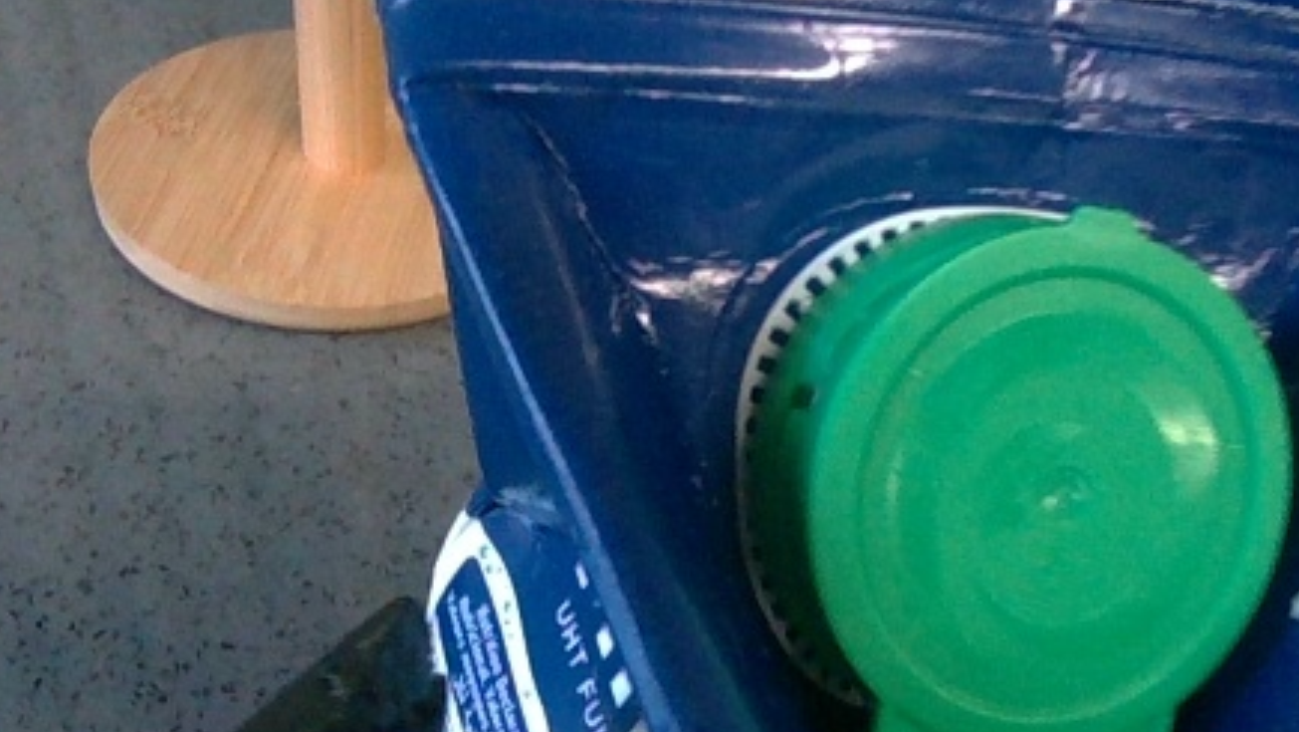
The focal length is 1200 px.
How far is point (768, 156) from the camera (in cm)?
6.7
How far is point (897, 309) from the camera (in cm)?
5.9
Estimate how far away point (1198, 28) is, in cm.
7.7
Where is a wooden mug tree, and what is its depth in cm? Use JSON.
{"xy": [252, 168], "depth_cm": 31.7}
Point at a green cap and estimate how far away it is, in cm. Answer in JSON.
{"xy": [1022, 443], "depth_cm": 6.1}
